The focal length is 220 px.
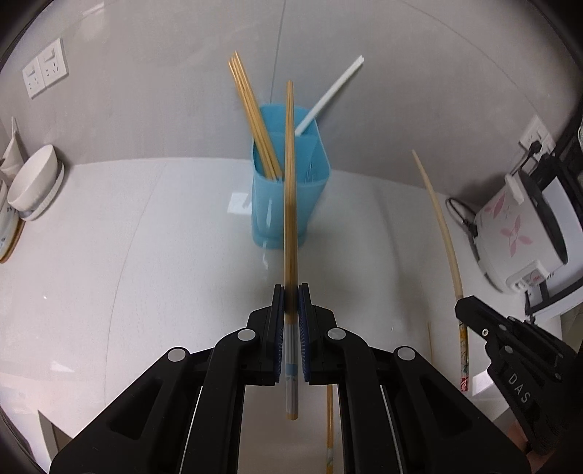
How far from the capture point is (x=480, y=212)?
362 millimetres

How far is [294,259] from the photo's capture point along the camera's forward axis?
128 mm

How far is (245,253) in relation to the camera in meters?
0.300

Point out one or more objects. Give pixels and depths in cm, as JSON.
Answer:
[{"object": "blue holder", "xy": [269, 206], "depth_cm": 23.2}]

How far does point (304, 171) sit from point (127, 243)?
285mm

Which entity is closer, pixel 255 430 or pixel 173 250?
pixel 255 430

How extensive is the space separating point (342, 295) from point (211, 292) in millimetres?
171

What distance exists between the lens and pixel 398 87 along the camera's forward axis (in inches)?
9.43

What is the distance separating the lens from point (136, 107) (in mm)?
257

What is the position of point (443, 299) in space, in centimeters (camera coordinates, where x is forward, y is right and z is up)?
(30.6, 26.2, -10.1)

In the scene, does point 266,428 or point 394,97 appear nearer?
point 266,428

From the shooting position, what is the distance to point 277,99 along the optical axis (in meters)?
0.278

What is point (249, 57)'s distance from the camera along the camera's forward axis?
0.217 meters

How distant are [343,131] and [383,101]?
0.084 m

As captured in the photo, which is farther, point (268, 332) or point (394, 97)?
point (394, 97)

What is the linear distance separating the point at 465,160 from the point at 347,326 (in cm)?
40.2

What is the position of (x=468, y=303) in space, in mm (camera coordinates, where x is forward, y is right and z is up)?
(124, 134, -48)

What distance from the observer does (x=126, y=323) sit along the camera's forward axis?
221mm
